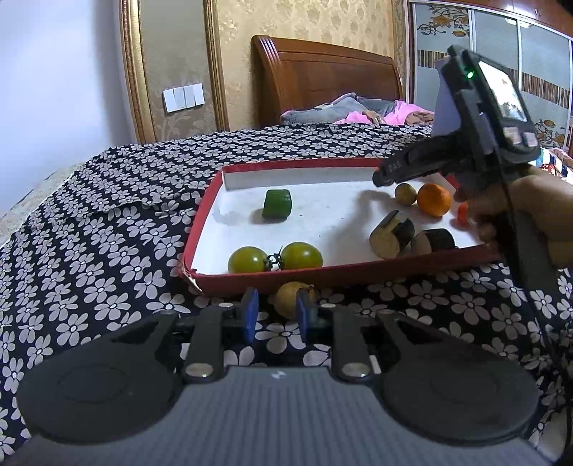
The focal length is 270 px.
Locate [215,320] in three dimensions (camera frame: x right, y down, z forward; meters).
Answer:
(-0.022, 0.032, 0.087)

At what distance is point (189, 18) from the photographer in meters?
0.76

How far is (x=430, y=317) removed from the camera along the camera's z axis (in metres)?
0.17

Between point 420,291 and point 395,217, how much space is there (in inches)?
2.83

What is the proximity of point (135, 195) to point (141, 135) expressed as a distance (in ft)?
1.92

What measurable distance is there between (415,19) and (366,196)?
12.426 feet

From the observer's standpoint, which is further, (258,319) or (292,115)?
(292,115)

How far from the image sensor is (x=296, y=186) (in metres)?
0.35

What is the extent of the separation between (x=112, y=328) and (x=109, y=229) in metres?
0.18

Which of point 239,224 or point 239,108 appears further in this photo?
point 239,108

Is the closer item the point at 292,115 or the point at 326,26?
the point at 292,115

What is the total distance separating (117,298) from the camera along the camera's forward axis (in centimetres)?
20.6

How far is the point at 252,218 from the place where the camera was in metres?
0.30

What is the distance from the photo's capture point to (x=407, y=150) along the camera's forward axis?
7.45 inches

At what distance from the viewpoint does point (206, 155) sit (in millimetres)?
507

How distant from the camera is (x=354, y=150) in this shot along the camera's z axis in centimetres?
48.9

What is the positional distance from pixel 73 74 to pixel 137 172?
61.4cm

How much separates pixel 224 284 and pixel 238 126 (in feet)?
3.68

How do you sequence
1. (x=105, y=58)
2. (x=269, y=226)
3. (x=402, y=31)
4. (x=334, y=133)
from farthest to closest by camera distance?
(x=402, y=31), (x=105, y=58), (x=334, y=133), (x=269, y=226)

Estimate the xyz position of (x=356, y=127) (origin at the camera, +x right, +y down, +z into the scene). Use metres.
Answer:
(0.196, -0.254, 0.619)

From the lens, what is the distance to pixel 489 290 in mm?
180

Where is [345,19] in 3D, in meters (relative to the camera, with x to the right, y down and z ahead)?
(0.495, -1.533, 1.466)

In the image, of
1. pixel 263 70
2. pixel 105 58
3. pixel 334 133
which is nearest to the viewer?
pixel 334 133
